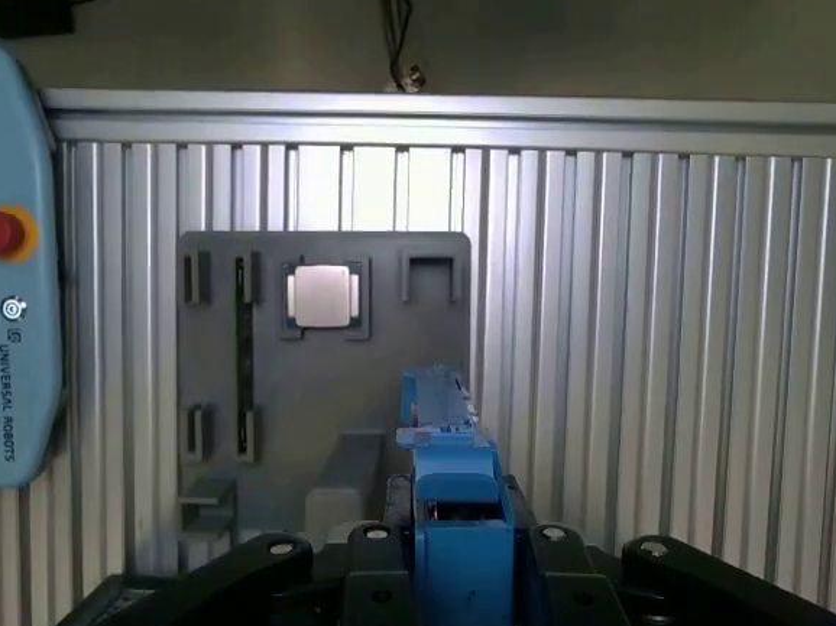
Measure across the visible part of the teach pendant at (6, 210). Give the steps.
True size ~ 29.0 cm
Endpoints: (6, 51), (6, 487)
Size in pixels = 487 - 51 = 436 px
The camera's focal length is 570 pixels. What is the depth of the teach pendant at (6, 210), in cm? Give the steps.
Depth = focal length * true size / size in pixels = 570 * 29.0 / 436 = 37.9 cm
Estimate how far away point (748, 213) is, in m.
0.40
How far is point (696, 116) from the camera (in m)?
0.40
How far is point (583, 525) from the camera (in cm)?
41.4
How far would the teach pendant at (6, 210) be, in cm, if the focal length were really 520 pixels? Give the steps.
Depth = focal length * true size / size in pixels = 520 * 29.0 / 436 = 34.6 cm
